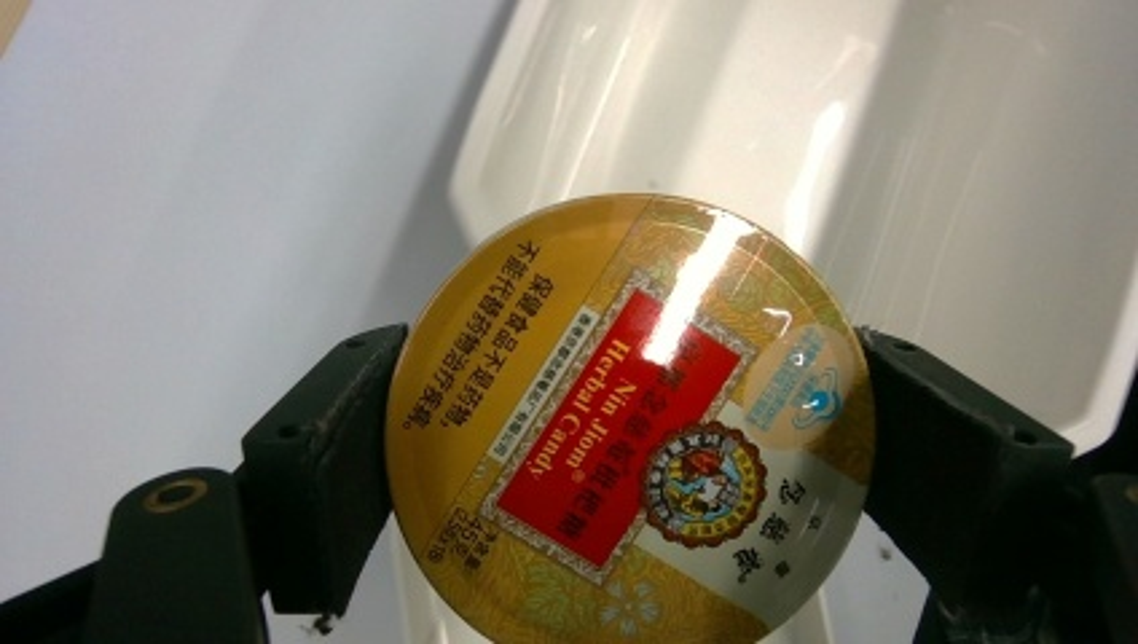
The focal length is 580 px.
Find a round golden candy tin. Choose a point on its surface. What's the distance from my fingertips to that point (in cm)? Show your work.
Where the fingertips would meet: pixel (618, 361), depth ≈ 11.4 cm
Round golden candy tin: pixel (629, 411), depth ≈ 7.9 cm
Forward = object depth - fingertip depth = 7.9 - 11.4 = -3.5 cm
Right of the fingertips ≈ -0.1 cm
Down from the fingertips ≈ 0.5 cm
Distance = √(forward² + right² + down²) = √((-3.5)² + (-0.1)² + 0.5²) = 3.5 cm
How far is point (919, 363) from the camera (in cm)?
8.4
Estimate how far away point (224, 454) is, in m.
0.270
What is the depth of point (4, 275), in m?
0.276
